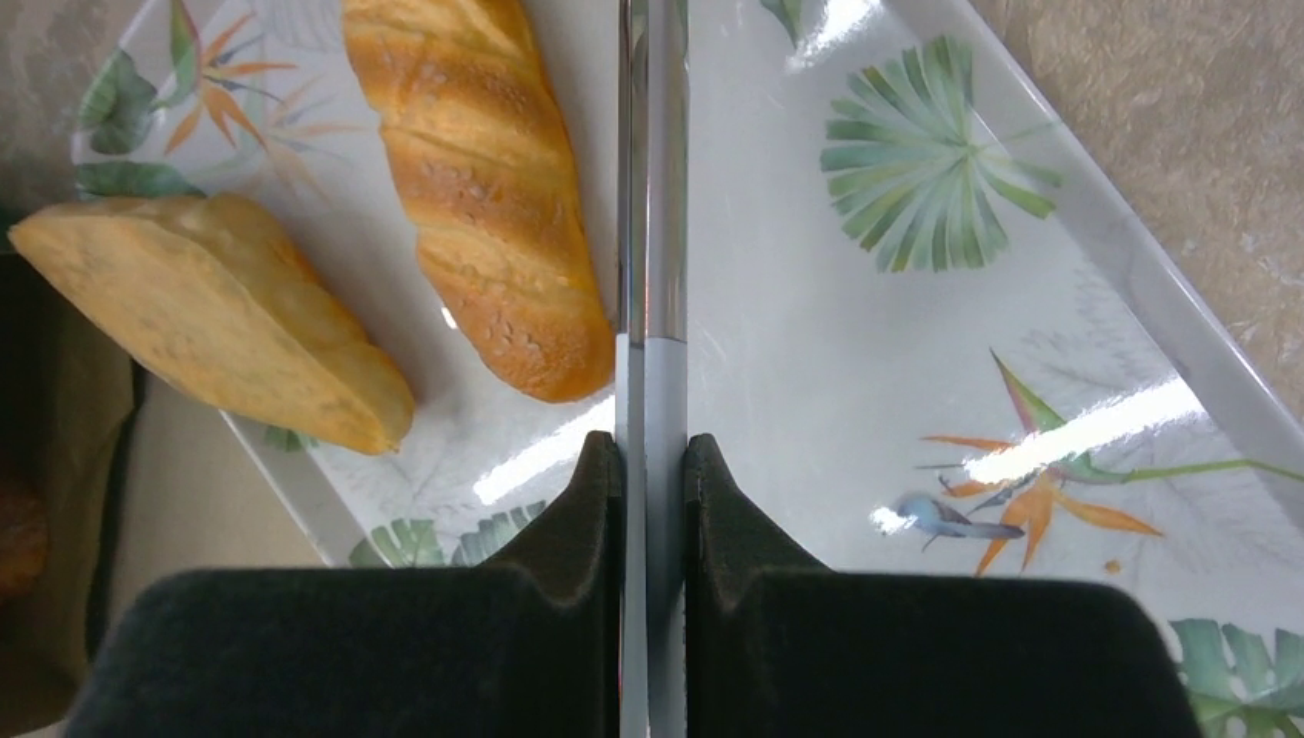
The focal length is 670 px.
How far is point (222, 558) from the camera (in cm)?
32.0
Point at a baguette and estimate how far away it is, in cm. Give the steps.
Pixel: (477, 185)
Endpoints: (409, 217), (575, 161)
Size in the image = √((575 − 409)² + (217 − 161)²) = 175 px
Actual size ≈ 5.8 cm
Distance from the camera = focal length × actual size ÷ size in the image = 670 × 5.8 ÷ 175 = 22.2 cm
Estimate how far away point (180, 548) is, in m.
0.33
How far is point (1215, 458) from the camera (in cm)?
19.7
